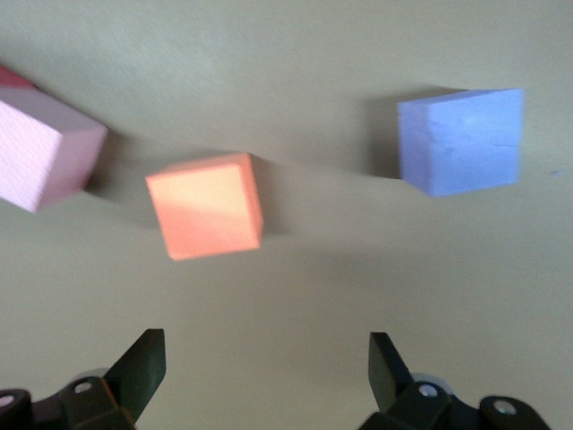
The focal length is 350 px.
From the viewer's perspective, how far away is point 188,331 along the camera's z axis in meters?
0.332

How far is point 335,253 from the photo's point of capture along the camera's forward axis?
1.018 feet

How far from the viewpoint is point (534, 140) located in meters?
0.283

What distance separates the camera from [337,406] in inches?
14.35

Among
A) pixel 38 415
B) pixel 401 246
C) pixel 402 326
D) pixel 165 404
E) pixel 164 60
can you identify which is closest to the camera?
pixel 38 415

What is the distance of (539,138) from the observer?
28.3 cm

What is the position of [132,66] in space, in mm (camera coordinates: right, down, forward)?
(-119, -115, 260)

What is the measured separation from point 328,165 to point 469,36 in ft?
0.466

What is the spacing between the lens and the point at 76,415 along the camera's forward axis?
0.091 meters

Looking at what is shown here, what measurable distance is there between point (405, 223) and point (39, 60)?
1.036ft

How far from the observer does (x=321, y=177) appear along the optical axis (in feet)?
0.948

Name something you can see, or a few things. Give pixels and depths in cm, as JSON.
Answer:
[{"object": "pink block", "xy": [40, 151], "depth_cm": 21.7}, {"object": "orange block", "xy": [206, 218], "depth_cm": 23.6}]

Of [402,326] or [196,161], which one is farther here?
[402,326]

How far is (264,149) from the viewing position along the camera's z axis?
28.1 centimetres

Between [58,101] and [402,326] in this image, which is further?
[402,326]

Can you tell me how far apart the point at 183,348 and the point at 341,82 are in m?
0.281

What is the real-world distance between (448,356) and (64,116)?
39.9 centimetres

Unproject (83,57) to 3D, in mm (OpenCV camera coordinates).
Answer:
(-154, -120, 257)
